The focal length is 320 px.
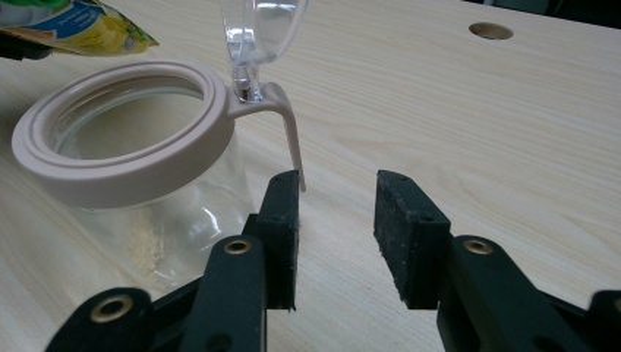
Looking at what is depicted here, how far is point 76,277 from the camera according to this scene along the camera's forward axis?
0.177 m

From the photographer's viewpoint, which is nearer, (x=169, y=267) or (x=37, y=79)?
(x=169, y=267)

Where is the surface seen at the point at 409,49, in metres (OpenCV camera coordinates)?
(0.110, -0.140, 0.353)

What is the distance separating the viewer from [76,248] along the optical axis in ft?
0.620

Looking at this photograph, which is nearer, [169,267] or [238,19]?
[238,19]

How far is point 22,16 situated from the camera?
186mm

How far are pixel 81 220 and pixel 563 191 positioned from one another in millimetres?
319

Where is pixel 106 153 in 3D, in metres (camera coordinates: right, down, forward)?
(-0.100, -0.011, 0.155)

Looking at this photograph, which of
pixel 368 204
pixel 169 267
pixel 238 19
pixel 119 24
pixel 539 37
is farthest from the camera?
pixel 539 37

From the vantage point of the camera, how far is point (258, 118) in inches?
10.72

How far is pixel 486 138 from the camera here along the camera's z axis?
0.251m

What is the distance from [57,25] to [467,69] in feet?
1.123

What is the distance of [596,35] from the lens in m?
0.370

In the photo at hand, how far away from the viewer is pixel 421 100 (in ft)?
0.940

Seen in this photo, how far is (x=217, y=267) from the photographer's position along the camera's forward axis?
2.51 inches

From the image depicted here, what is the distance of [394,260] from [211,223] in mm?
139

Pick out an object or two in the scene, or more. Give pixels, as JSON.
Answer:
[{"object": "jar", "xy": [147, 213]}]

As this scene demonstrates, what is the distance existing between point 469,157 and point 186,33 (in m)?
0.352
